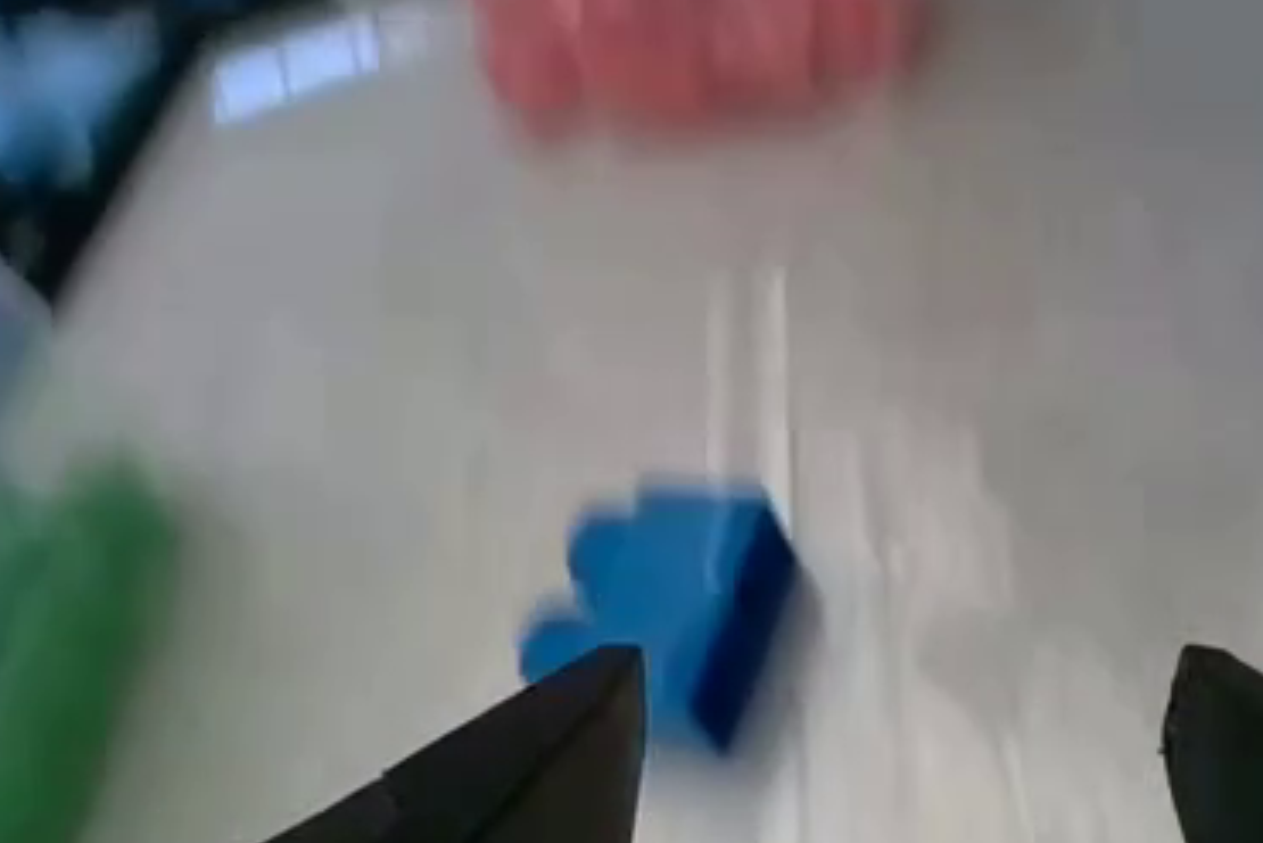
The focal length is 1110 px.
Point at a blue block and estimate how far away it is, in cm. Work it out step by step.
Position in the image: (680, 561)
Edges: (568, 553), (769, 638)
Size in the image = sqrt((769 - 568)^2 + (638 - 553)^2) = 218 px
Physical size ≈ 5.7 cm
Distance from the camera = focal length * physical size / size in the image = 1110 * 5.7 / 218 = 29.0 cm
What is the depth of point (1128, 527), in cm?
27.7
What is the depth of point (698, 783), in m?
0.273
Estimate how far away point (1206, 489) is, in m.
0.276
